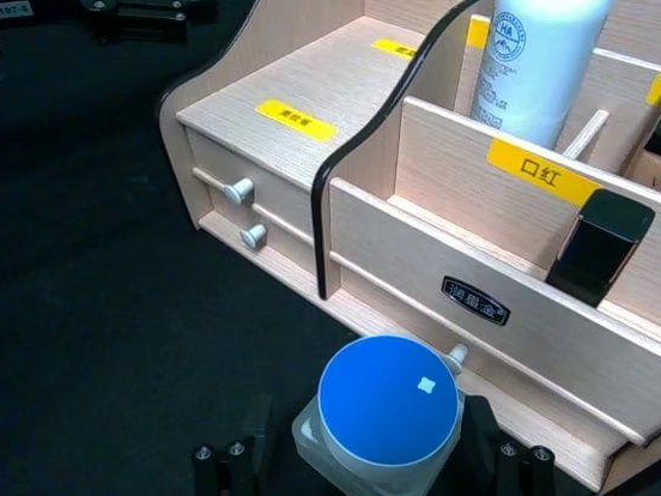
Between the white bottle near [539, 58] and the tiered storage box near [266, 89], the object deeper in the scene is the tiered storage box.
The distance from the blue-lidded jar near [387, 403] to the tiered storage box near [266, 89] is one hundred ninety-three millimetres.
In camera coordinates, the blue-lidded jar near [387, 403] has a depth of one hundred seventy-four millimetres.
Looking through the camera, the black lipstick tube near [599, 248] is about one hundred forty-seven millimetres away.
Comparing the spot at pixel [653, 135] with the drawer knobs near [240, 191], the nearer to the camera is the spot at pixel [653, 135].
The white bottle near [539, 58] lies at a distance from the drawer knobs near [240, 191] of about one hundred fifty-four millimetres.
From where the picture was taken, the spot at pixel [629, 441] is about one hundred eighty-seven millimetres away.
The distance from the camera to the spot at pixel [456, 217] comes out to two hundred forty-eight millimetres.
